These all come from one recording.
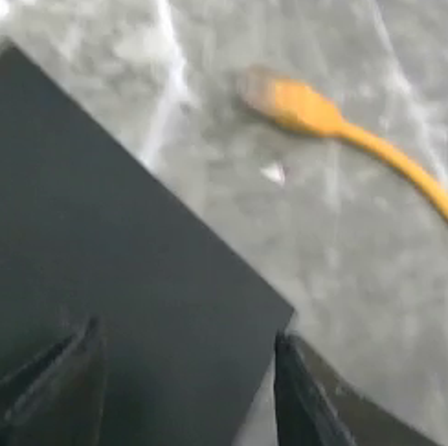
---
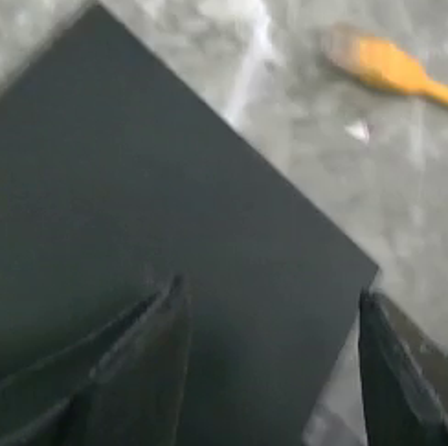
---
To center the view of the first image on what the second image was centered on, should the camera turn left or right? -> Left
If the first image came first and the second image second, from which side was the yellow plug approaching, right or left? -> Left
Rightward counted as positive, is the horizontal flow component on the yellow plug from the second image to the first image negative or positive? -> Negative
